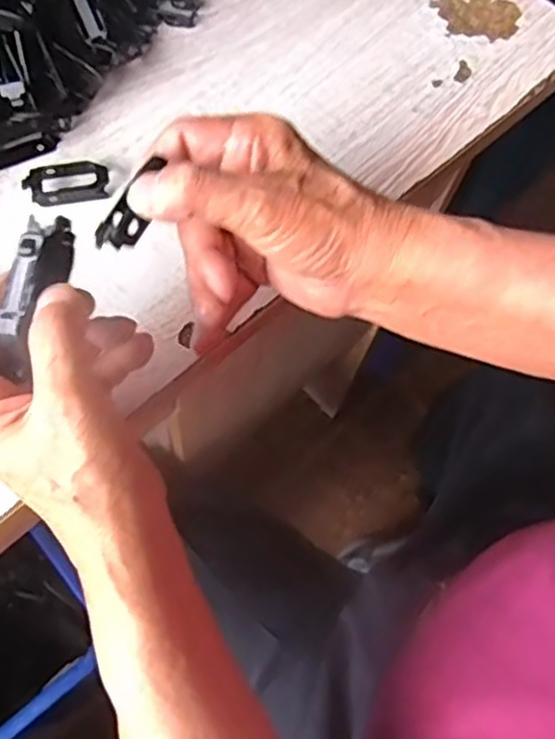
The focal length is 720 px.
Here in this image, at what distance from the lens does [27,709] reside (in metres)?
0.74

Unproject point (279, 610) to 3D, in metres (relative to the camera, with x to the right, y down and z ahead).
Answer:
(0.001, 0.183, 0.547)

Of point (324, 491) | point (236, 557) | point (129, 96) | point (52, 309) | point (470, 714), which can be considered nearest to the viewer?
point (52, 309)

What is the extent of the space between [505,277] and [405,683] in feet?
0.74

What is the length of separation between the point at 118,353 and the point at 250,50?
25.8cm

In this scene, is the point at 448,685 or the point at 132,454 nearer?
the point at 132,454

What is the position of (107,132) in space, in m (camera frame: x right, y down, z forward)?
(-0.108, -0.150, 0.447)

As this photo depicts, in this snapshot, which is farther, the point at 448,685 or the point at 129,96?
the point at 129,96

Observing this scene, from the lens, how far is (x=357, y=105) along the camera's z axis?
1.548 feet

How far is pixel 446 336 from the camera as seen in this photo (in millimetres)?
352

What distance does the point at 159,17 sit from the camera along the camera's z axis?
48.2 cm

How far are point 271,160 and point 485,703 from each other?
268 millimetres

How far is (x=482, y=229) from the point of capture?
32.6cm

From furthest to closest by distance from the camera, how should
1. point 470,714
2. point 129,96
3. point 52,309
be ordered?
1. point 129,96
2. point 470,714
3. point 52,309

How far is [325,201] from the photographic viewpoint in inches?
12.42

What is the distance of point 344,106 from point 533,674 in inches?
13.49

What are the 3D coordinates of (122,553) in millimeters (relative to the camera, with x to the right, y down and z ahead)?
(-65, 76, 292)

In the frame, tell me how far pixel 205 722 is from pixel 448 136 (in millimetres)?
366

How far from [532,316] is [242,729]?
22.1 cm

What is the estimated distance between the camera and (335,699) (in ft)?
1.50

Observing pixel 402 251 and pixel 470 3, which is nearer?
pixel 402 251

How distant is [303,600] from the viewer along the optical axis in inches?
22.15

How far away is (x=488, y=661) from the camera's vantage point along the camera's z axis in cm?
35.6
